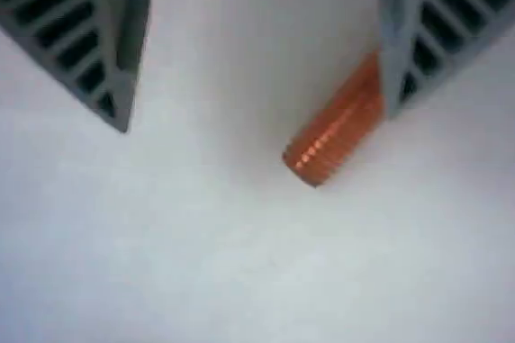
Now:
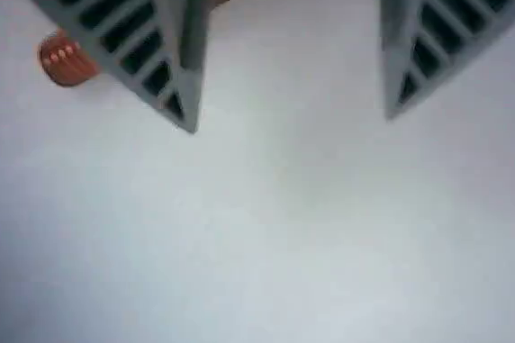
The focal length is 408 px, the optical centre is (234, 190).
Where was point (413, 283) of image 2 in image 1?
[329, 198]
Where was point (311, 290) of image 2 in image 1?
[231, 242]
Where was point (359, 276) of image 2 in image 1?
[274, 212]
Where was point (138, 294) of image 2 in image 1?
[63, 308]
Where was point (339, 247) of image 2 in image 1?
[245, 190]
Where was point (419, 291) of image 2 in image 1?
[337, 204]
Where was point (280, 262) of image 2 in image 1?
[191, 227]
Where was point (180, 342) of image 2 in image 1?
[120, 338]
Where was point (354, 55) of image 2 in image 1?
out of view
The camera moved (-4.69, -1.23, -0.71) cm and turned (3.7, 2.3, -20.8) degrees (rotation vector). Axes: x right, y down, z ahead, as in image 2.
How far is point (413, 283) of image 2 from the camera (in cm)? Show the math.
Match in image 1: (329, 198)
Lens distortion: small
With the camera's turn undone = (329, 198) rotated by (-3.7, -2.3, 20.8) degrees = (299, 254)
Parallax in x = 299 - 413 = -114 px
Pixels from centre = 299 - 234 = 65 px
Depth = (focal length · move right - pixels from centre · move ahead) / parallax = (408 · (-4.69) - 65 · (-0.71)) / (-114) = (-1913.52 - (-46.15)) / (-114) = -1867.37 / (-114) = 16.4 cm
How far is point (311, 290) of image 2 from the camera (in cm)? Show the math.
Match in image 1: (231, 242)
Lens distortion: small
With the camera's turn undone = (231, 242) rotated by (-3.7, -2.3, 20.8) degrees = (192, 261)
Parallax in x = 192 - 311 = -119 px
Pixels from centre = 192 - 234 = -42 px
Depth = (focal length · move right - pixels from centre · move ahead) / parallax = (408 · (-4.69) - (-42) · (-0.71)) / (-119) = (-1913.52 - 29.82) / (-119) = -1943.34 / (-119) = 16.3 cm
